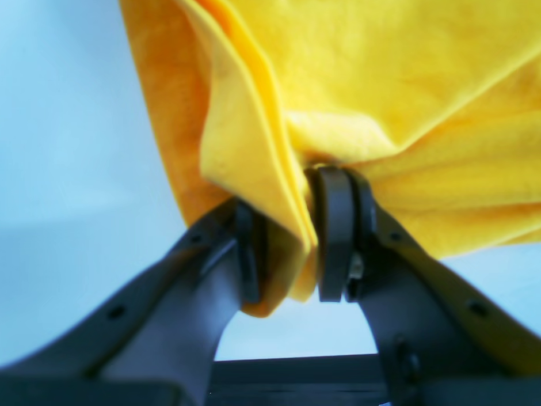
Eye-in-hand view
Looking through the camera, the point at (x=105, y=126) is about 123 mm away.
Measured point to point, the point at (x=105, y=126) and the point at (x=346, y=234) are 98 mm apart.
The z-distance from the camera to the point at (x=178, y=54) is 103 mm.
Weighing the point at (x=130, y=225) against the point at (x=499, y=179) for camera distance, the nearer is the point at (x=499, y=179).
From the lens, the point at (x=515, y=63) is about 85 mm away.
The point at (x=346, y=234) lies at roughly 87 mm from the camera.
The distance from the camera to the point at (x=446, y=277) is 68 mm.
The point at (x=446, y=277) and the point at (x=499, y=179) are 50 mm apart.
